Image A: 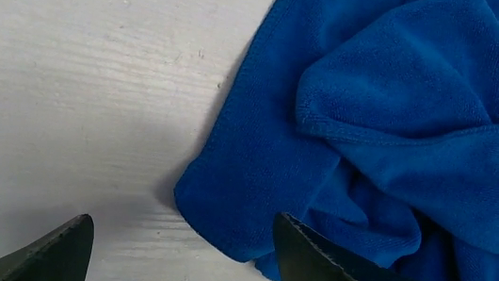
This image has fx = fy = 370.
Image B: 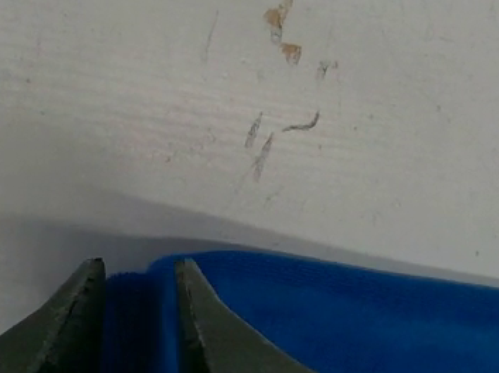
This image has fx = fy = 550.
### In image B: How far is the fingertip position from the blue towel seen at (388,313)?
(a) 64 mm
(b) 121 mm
(b) 121 mm

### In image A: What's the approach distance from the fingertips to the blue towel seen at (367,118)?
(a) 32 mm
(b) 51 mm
(b) 51 mm

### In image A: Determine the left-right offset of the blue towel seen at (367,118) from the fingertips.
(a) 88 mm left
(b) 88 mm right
(b) 88 mm right

